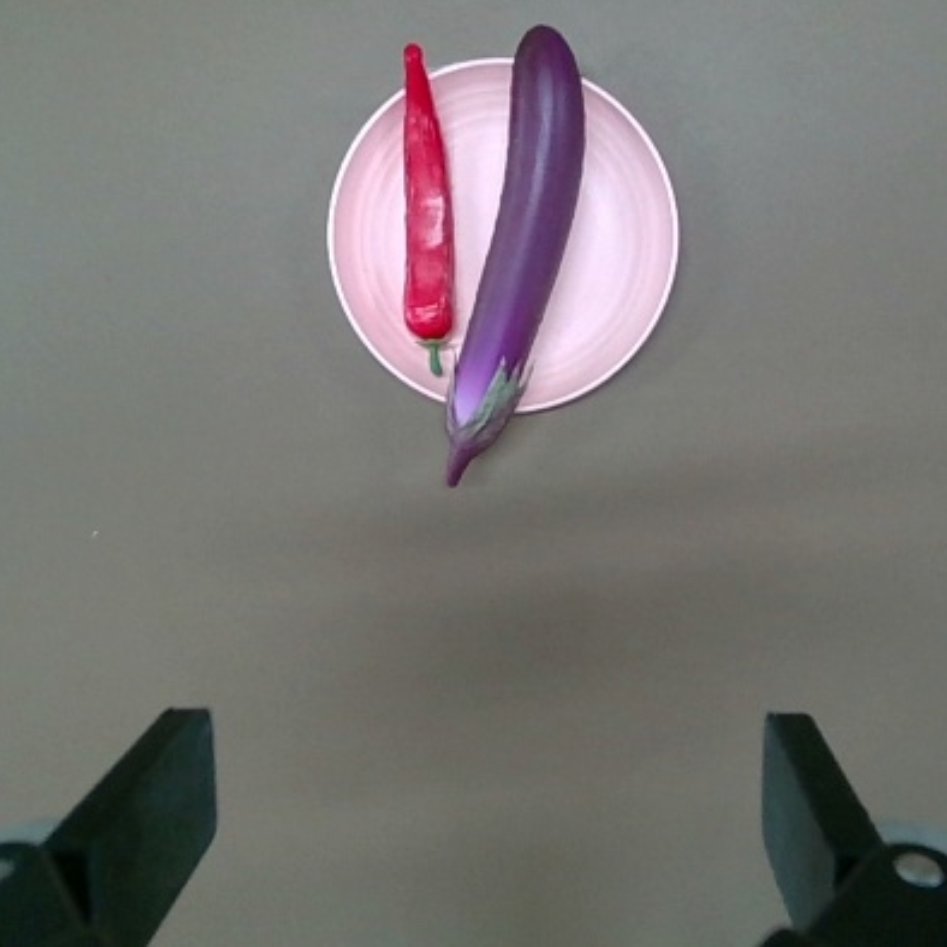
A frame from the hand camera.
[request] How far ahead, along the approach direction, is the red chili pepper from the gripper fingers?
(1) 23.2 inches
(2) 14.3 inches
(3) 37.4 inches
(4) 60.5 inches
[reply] 2
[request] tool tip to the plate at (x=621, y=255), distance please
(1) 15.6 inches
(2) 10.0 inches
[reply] 1
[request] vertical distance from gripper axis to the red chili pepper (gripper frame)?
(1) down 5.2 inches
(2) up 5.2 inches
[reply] 2
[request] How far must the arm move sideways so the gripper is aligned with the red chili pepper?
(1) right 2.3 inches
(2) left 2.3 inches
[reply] 2
